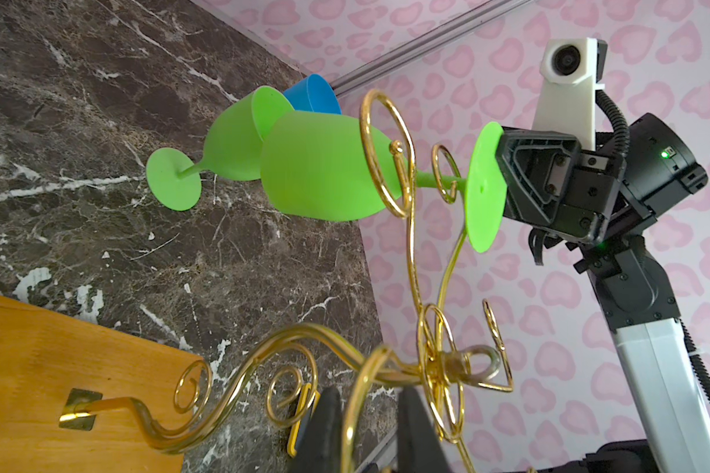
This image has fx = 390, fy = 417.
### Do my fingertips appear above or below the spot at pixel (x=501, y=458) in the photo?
above

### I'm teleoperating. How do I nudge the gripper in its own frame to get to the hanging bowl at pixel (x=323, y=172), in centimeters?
3.0 cm left, 2.6 cm down, 18.1 cm forward

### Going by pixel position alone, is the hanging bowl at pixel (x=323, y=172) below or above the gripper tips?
above

